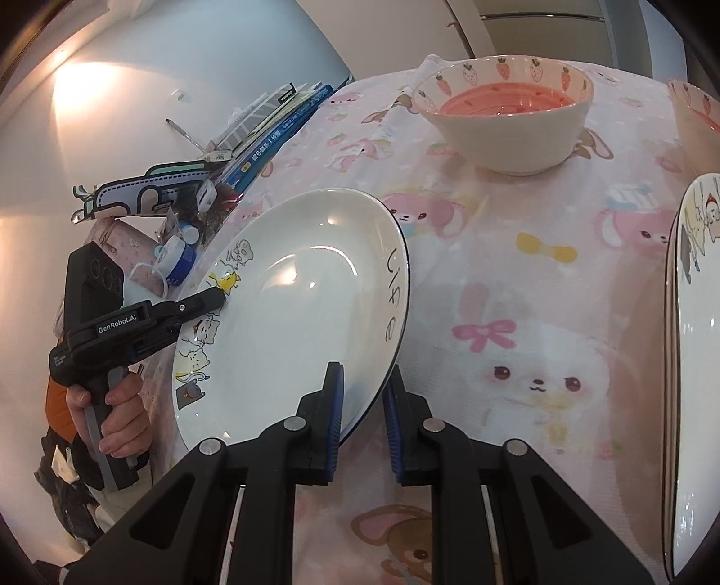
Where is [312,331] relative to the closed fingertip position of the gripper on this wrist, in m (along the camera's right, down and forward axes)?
(-0.029, -0.018, 0.037)

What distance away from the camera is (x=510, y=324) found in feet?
0.371

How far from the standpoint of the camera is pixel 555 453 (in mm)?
77

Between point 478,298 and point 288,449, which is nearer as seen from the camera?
point 288,449

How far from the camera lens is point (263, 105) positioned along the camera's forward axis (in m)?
0.390

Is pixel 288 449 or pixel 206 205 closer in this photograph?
pixel 288 449

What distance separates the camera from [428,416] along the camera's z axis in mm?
84

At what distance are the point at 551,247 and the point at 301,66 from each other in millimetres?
3563

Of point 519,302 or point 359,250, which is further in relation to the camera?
point 359,250

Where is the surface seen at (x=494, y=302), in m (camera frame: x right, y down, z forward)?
(0.065, 0.001, 0.122)

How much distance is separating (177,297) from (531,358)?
0.390m

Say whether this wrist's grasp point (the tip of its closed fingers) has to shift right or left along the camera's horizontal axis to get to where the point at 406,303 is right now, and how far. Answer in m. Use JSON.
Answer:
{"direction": "right", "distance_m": 0.018}

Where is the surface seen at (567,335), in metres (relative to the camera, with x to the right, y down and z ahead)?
(0.092, 0.015, 0.096)

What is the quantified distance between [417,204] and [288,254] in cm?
10.4

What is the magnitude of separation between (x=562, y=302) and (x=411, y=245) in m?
0.094

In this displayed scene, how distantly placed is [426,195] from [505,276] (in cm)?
8.4

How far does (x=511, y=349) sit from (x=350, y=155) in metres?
0.243

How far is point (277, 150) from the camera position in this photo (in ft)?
1.313

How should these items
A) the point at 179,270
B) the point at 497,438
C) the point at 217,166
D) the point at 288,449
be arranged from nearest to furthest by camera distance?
the point at 288,449 → the point at 497,438 → the point at 179,270 → the point at 217,166

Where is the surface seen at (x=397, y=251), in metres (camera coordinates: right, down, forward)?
(0.019, -0.024, 0.131)

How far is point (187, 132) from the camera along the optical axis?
1626 mm

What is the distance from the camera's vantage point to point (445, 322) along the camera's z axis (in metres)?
0.130

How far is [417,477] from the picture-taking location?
0.064 meters

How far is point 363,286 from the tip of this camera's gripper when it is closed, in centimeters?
5.4

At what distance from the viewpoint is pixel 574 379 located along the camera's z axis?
0.284 feet

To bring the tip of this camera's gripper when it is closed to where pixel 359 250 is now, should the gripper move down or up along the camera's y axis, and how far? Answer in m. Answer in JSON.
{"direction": "up", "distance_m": 0.067}

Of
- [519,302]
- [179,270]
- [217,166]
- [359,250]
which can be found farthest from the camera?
[217,166]
